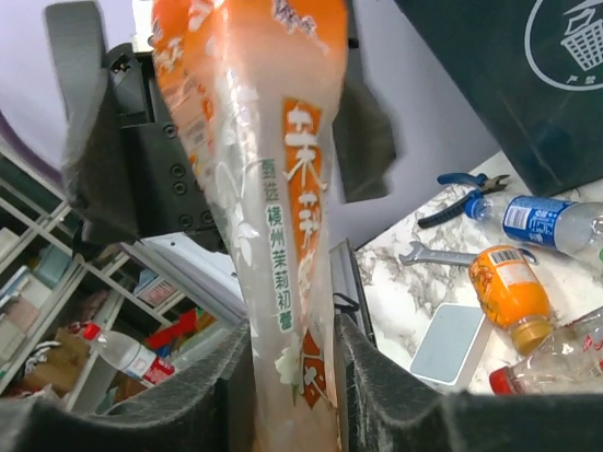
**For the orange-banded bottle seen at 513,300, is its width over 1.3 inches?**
Yes.

